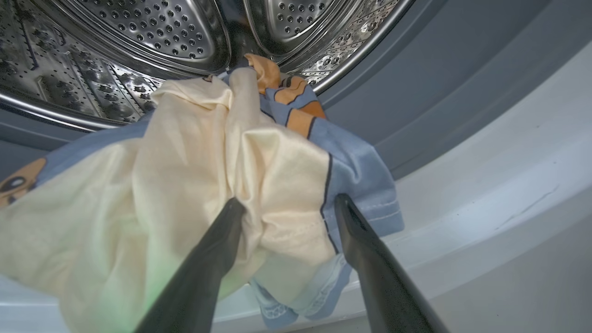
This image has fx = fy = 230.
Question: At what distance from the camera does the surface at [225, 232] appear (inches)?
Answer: The camera is 3.2 inches from the surface at [225, 232].

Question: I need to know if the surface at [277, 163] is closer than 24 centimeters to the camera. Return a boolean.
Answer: True

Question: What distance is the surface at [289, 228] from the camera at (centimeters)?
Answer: Somewhere near 10.2 centimeters.

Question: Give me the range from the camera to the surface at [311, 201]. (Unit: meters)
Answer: The camera is 0.102 meters from the surface at [311, 201].

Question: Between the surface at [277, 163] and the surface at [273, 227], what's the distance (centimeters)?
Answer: I get 2.9 centimeters.

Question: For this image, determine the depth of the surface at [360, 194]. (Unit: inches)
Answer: 4.0 inches or so.

